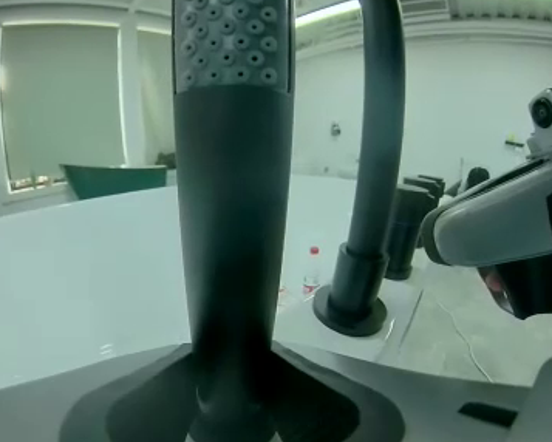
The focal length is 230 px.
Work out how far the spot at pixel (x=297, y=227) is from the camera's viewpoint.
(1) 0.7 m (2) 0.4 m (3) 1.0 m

3

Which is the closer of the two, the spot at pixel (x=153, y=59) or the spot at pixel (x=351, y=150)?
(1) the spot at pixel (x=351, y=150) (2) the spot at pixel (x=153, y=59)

2

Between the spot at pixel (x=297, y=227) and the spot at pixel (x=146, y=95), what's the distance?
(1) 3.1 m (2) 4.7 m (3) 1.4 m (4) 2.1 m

1

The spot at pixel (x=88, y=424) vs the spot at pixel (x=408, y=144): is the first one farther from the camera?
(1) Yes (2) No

2

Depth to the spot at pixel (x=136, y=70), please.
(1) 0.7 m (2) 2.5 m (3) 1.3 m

2

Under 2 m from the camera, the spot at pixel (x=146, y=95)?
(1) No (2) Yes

1

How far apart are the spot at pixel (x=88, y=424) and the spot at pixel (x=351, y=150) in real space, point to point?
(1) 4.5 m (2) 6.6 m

1

